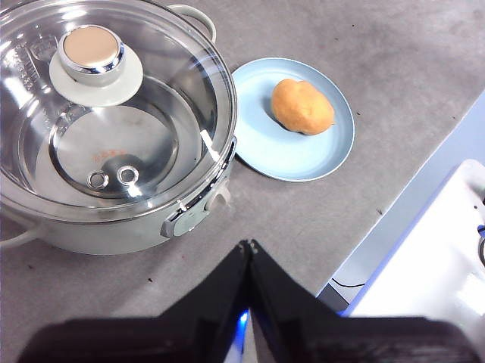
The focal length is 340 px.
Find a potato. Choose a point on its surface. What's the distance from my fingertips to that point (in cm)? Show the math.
Where the fingertips would meet: pixel (247, 251), depth ≈ 13.3 cm
Potato: pixel (302, 106), depth ≈ 46.0 cm
Ahead = object depth - fingertip depth = 46.0 - 13.3 = 32.7 cm
Right of the fingertips ≈ 7.3 cm
Down from the fingertips ≈ -12.8 cm
Straight-line distance = sqrt(ahead^2 + right^2 + down^2) = sqrt(32.7^2 + 7.3^2 + (-12.8)^2) = 35.9 cm
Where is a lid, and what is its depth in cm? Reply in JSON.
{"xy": [175, 84], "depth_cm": 40.9}
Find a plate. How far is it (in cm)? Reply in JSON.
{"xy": [265, 147], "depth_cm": 48.2}
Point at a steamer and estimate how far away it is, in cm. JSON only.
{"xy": [114, 235], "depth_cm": 29.9}
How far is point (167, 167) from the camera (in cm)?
39.5
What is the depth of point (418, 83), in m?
0.602
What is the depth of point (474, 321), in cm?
45.1
